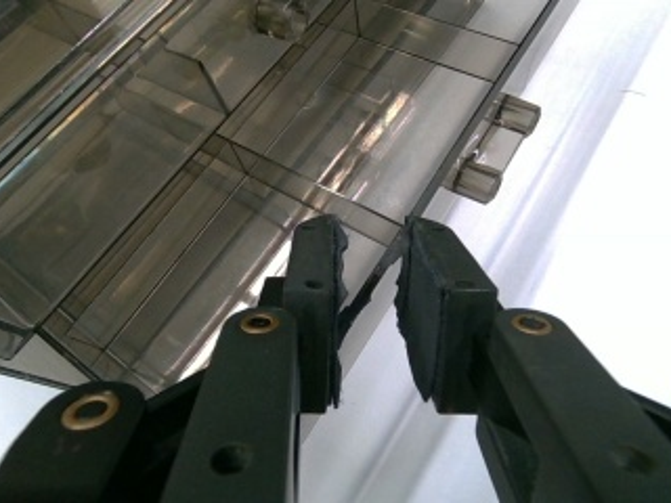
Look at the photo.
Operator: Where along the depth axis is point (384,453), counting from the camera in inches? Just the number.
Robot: 5.6
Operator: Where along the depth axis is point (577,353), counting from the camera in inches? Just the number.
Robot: 2.6
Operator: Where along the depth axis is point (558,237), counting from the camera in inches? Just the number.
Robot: 6.4
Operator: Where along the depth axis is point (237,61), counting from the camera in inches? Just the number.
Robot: 4.6
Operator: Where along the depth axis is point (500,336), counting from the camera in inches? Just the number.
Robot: 2.8
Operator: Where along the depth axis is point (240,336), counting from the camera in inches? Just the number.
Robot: 2.8
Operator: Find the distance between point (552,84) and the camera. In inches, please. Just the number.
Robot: 7.6
